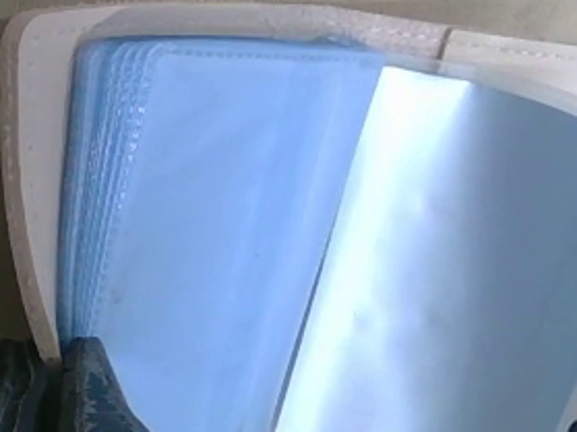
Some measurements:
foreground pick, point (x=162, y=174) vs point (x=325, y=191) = Point (x=162, y=174).
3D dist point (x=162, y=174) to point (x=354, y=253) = 0.058 metres.
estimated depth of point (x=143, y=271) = 0.150 metres.
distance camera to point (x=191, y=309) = 0.162 metres.
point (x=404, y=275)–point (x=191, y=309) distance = 0.053 metres.
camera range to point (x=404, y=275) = 0.195 metres.
